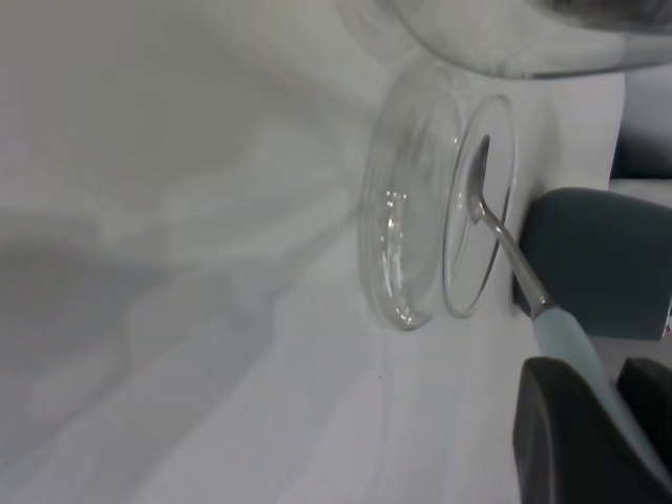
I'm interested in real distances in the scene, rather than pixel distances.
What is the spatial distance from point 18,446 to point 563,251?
0.34 m

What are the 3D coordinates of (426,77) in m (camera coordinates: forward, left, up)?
(0.226, -0.029, 0.064)

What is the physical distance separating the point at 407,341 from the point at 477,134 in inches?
3.97

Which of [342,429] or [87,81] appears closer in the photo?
[87,81]

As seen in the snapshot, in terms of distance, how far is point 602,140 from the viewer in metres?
0.74

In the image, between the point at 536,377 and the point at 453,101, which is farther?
the point at 453,101

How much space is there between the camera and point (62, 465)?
0.11 meters

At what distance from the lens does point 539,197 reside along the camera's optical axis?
0.42 meters

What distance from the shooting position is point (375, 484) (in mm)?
261

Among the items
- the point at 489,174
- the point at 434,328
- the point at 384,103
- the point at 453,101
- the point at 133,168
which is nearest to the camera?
the point at 133,168

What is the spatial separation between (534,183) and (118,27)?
1.162ft

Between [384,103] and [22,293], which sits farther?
[384,103]

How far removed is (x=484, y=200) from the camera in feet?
1.06

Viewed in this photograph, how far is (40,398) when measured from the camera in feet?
0.35

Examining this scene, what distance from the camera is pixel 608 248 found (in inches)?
14.73

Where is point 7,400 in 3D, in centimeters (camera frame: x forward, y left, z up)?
(10.1, 5.2, -2.2)

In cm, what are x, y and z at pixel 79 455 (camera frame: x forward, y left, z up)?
(11.7, 4.8, -3.5)

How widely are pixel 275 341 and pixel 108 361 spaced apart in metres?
0.06

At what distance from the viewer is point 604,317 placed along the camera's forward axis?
0.38m

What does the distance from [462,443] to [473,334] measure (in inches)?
2.89

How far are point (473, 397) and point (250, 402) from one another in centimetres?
24.3

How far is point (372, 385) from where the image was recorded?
0.24 metres

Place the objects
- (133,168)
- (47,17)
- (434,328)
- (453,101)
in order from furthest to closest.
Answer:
(434,328) > (453,101) > (133,168) > (47,17)
